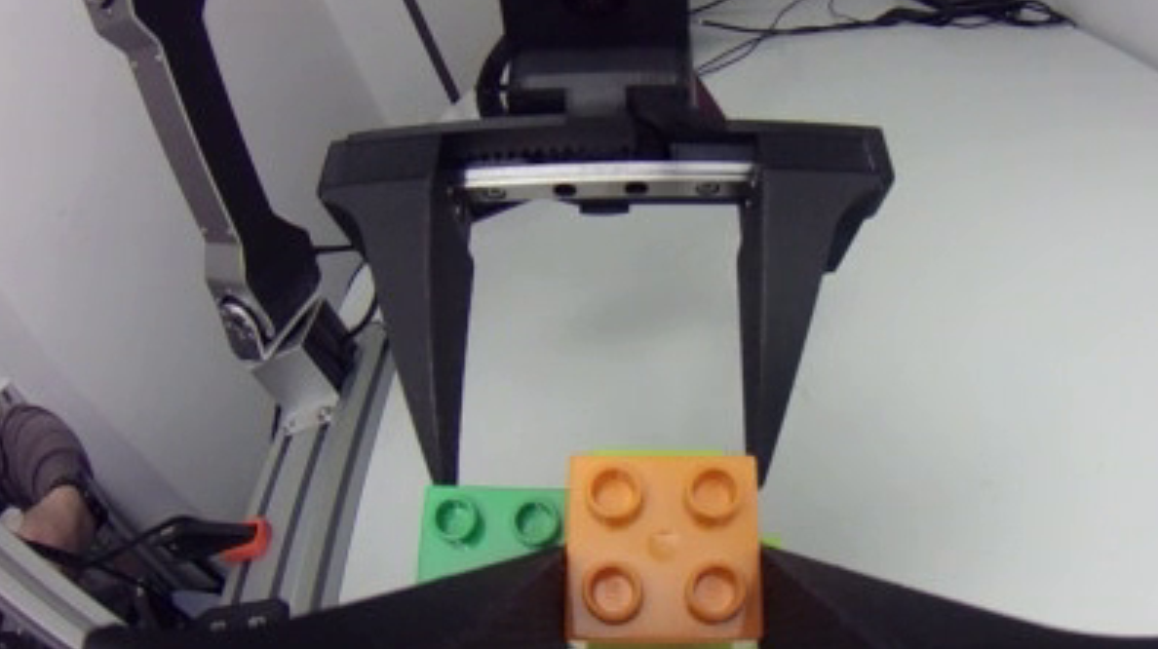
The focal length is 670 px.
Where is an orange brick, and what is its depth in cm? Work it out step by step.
Location: (662, 553)
Endpoints: (565, 549), (758, 549)
Apparent span = 758 - 565 = 193 px
Actual span ≈ 3.3 cm
Depth = focal length · actual span / apparent span = 670 · 3.3 / 193 = 11.5 cm
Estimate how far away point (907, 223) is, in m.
0.479
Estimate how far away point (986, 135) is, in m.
0.541
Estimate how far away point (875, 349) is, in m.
0.398
